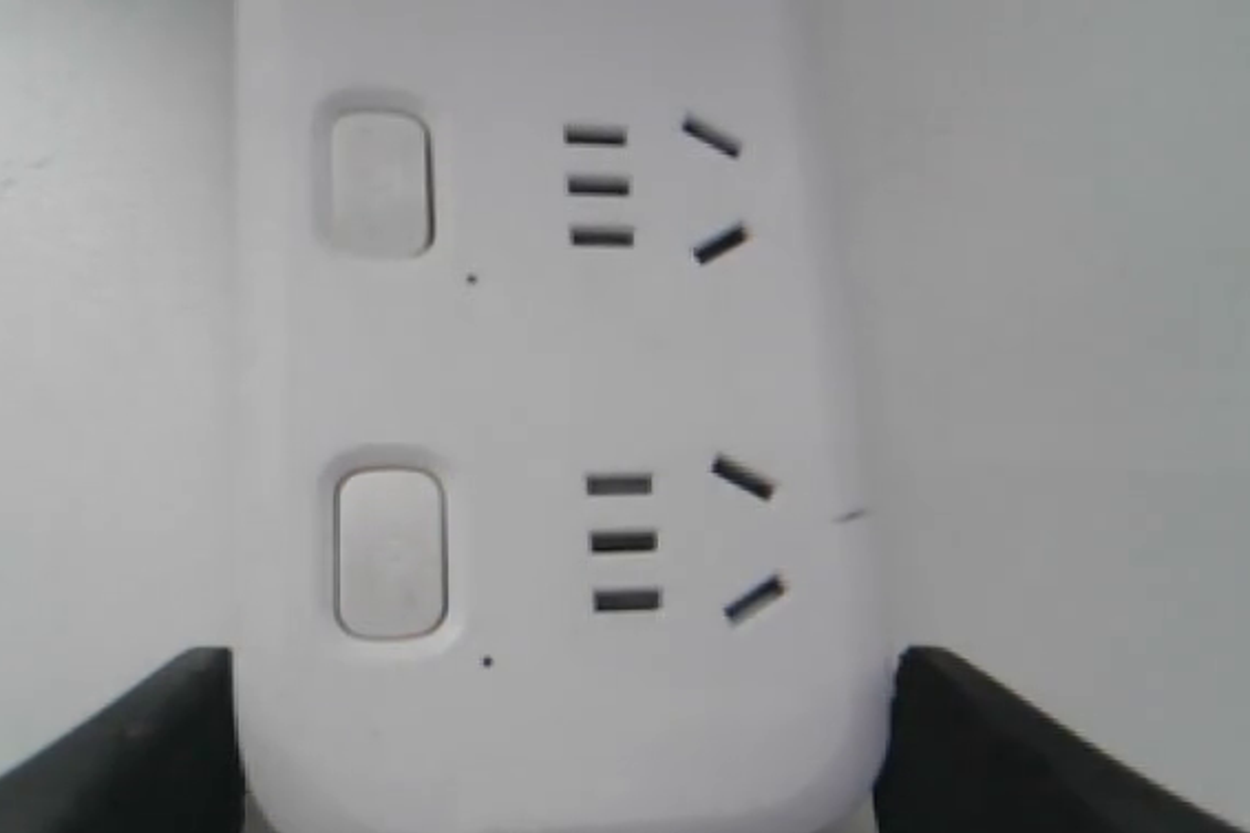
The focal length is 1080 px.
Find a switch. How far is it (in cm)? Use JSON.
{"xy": [389, 507], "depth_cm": 11.4}
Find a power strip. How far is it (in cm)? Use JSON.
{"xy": [559, 613], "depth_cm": 11.2}
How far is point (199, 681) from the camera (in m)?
0.10
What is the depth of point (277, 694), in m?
0.11
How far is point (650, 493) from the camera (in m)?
0.12
